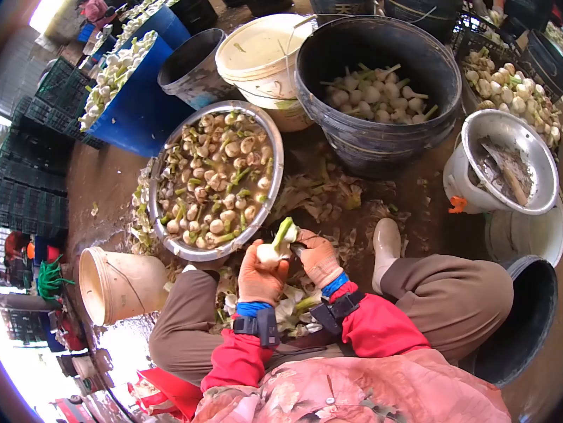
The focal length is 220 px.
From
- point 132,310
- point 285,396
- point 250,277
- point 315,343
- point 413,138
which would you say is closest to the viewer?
point 285,396

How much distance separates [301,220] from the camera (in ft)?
2.37

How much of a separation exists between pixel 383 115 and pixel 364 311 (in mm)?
490

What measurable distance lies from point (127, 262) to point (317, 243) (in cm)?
75.7

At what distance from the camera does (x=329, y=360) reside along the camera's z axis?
27.1 centimetres

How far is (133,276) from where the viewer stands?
26.18 inches

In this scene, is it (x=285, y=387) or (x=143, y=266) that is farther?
(x=143, y=266)

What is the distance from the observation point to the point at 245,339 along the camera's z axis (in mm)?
334

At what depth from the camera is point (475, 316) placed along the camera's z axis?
0.575 feet

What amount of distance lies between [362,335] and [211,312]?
0.42 metres

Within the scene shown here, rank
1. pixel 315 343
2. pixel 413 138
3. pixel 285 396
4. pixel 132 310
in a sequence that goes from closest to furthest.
pixel 285 396 < pixel 413 138 < pixel 315 343 < pixel 132 310

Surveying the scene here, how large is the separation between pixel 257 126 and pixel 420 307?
666mm

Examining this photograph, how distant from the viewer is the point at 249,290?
15.56 inches

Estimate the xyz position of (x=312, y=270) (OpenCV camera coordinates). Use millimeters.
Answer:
(56, 106, 375)

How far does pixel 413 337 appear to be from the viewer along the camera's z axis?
0.782 feet

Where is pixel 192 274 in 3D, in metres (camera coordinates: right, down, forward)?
(-0.258, 0.182, 0.571)

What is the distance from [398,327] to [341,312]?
0.361 feet

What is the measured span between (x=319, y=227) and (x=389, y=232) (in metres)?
0.23

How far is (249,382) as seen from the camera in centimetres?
28.0

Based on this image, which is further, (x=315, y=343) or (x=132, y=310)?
(x=132, y=310)

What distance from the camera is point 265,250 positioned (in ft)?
1.40

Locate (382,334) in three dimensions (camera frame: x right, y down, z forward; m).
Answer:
(0.156, 0.197, 0.276)
